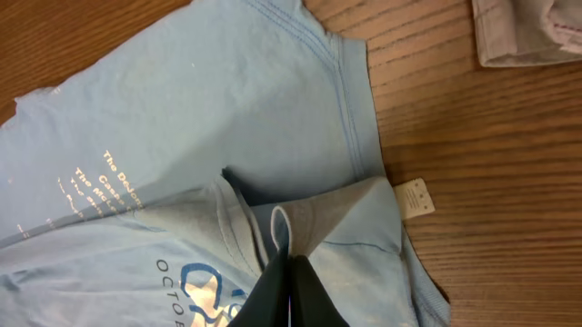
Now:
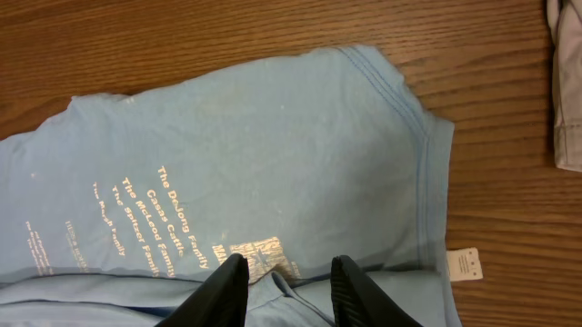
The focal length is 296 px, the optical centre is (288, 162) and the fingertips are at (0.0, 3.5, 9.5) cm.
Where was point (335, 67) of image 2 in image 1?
[227, 8]
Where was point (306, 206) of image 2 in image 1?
[240, 164]
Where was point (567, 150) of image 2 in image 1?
[486, 41]
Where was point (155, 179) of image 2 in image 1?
[102, 164]
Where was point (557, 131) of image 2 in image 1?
[476, 22]
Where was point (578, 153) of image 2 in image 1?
[496, 41]
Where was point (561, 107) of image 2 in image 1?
out of view
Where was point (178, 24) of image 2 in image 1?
[84, 3]
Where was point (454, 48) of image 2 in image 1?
out of view
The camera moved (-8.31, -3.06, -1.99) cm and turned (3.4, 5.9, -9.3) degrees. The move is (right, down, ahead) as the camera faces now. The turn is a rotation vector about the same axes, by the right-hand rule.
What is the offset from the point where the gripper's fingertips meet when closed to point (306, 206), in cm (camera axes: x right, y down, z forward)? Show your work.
Match in image 1: (240, 164)
Lens distortion: small
With the camera's turn undone = (240, 164) rotated by (-3.4, -5.9, 9.3) degrees = (207, 171)
Shift in x = 207 - 306 = -99 px
Pixels from centre = 207 - 288 = -81 px
Depth = (focal length · move right - pixels from centre · move ahead) / shift = (296 · (-8.31) - (-81) · (-1.99)) / (-99) = (-2459.76 - 161.19) / (-99) = -2620.95 / (-99) = 26.5 cm
Right of the camera = (x - centre x) · depth / focal length = (306 - 288) · 26.5 / 296 = 1.6 cm
Down from the camera = (y - centre y) · depth / focal length = (206 - 162) · 26.5 / 296 = 3.9 cm
From the fingertips = (right, down, depth) - fingertips = (1.6, 3.9, 26.5) - (0.0, 3.5, 9.5) = (1.6, 0.4, 17.0) cm
Is that point where the fingertips would close? no
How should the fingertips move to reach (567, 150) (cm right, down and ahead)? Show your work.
Match in image 1: (486, 41)
Lens distortion: small
With the camera's turn undone = (486, 41) rotated by (-3.4, -5.9, 9.3) degrees = (455, 96)
Shift in x = 455 - 567 = -112 px
Pixels from centre = 455 - 288 = 167 px
Depth = (focal length · move right - pixels from centre · move ahead) / shift = (296 · (-8.31) - 167 · (-1.99)) / (-112) = (-2459.76 - (-332.33)) / (-112) = -2127.43 / (-112) = 19.0 cm
Right of the camera ≈ 18.2 cm
Down from the camera ≈ -0.8 cm
From the fingertips = (right, down, depth) - fingertips = (18.2, -0.8, 19.0) - (0.0, 3.5, 9.5) = (18.2, -4.3, 9.5) cm
Is that point where the fingertips would close? no
